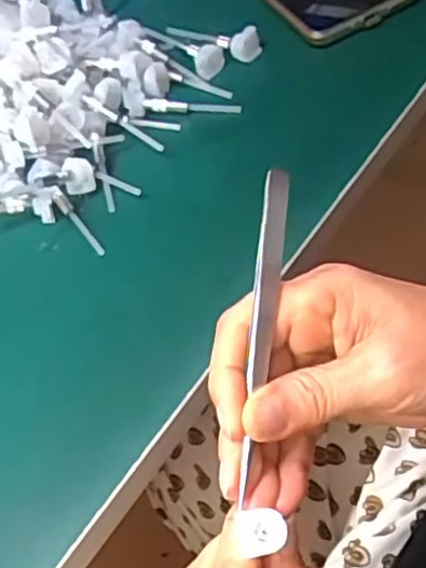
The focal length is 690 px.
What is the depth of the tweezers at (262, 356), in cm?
26.2
